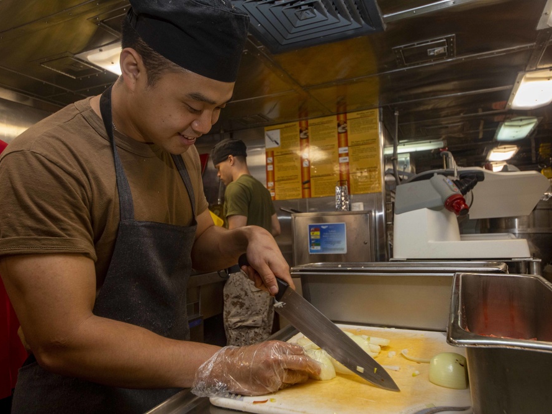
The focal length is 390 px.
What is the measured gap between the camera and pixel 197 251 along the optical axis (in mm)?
1483

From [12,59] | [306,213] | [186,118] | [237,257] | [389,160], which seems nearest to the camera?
[186,118]

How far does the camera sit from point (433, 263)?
1475 millimetres

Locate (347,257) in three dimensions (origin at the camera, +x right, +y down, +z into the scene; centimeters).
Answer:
(69, 49, 382)

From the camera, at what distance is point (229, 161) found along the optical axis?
11.6ft

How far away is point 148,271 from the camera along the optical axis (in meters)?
1.07

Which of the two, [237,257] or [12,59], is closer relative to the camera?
[237,257]

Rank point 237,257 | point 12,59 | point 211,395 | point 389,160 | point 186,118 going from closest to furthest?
point 211,395
point 186,118
point 237,257
point 12,59
point 389,160

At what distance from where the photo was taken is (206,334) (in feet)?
12.6

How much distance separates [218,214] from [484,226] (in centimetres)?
345

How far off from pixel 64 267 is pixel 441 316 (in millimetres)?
1188

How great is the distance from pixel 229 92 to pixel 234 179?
99.3 inches

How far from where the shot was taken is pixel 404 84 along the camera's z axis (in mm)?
3628

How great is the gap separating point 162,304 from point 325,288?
2.13 ft

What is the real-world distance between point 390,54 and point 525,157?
195 inches

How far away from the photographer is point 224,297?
3216 mm

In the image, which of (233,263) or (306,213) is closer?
(233,263)

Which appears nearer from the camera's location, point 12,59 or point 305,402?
point 305,402

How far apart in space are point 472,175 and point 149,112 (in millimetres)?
1925

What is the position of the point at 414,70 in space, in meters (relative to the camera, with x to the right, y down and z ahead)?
(1.15, -1.14, 3.31)

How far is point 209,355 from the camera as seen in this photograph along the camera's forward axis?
0.87 metres

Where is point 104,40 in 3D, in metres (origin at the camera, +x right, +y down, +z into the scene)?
(-1.20, -1.16, 2.72)

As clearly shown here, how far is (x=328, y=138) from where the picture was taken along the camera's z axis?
14.5 feet
